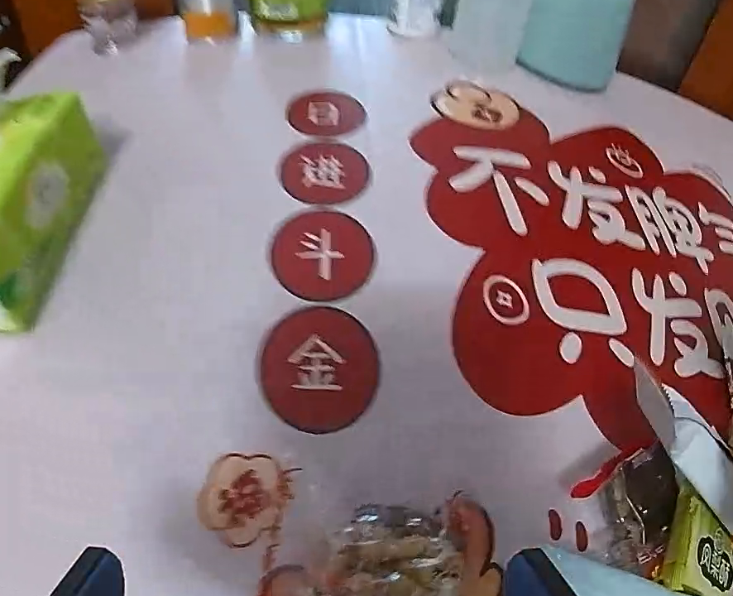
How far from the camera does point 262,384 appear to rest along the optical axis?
0.705 ft

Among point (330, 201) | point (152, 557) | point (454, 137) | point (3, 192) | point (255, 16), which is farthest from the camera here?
point (255, 16)

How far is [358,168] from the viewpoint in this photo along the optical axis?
0.307 meters

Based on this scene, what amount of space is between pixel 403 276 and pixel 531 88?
0.880ft

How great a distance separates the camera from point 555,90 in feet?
1.368

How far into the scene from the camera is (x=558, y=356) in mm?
244

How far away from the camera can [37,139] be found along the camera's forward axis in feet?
0.693

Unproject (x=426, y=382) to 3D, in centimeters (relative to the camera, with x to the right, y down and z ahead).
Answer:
(2.7, 3.7, 22.5)

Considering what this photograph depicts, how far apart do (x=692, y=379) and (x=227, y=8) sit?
0.441 m

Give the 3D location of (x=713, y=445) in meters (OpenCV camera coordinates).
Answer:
(0.138, 0.047, 0.160)

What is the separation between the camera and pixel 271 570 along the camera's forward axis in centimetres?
16.9

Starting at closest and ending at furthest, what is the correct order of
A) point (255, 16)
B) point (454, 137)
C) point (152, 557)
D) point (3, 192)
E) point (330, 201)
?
point (152, 557)
point (3, 192)
point (330, 201)
point (454, 137)
point (255, 16)

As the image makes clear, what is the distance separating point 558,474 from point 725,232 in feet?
0.958

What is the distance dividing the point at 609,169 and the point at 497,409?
0.787ft

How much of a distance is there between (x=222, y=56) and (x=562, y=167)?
279 millimetres

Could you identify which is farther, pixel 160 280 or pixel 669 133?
pixel 669 133

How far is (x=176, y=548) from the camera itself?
0.168 m

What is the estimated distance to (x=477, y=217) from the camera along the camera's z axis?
29.4 cm

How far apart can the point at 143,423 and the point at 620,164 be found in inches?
14.93

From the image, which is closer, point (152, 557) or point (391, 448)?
point (152, 557)

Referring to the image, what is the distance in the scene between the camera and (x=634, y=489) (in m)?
0.183

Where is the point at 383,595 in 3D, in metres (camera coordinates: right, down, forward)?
(0.007, 0.095, 0.145)

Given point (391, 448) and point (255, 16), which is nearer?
point (391, 448)
